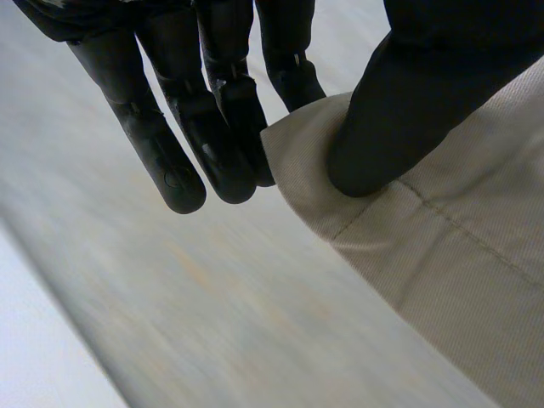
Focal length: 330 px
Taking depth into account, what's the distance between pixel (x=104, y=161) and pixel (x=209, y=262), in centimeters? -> approx 30.2 cm
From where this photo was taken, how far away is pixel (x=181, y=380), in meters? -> 0.525 m, roughly.
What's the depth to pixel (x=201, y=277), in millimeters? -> I'd say 555 mm.
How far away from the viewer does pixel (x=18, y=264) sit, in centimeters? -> The depth is 63.5 cm.
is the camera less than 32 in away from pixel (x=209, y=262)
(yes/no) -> yes
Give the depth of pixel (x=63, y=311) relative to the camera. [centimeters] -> Close to 59.5 cm.
